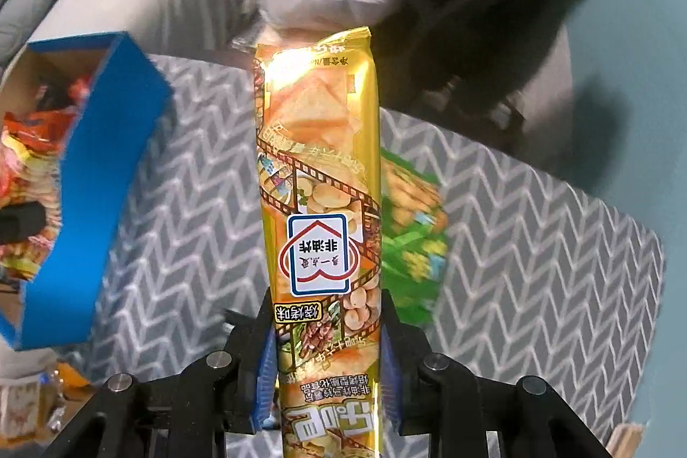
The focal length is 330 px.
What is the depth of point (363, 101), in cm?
9.7
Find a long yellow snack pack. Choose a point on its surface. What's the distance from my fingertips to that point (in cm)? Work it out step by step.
Where the fingertips would meet: pixel (332, 306), depth ~ 12.9 cm
Long yellow snack pack: pixel (316, 96), depth ~ 9.6 cm
Ahead = object depth - fingertip depth = 9.6 - 12.9 = -3.3 cm
Right of the fingertips ~ -0.5 cm
Down from the fingertips ~ -7.2 cm
Straight-line distance = sqrt(ahead**2 + right**2 + down**2) = sqrt((-3.3)**2 + (-0.5)**2 + (-7.2)**2) = 7.9 cm
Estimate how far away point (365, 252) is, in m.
0.097
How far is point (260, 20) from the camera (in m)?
0.576
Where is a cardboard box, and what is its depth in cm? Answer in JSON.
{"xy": [53, 308], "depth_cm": 21.3}
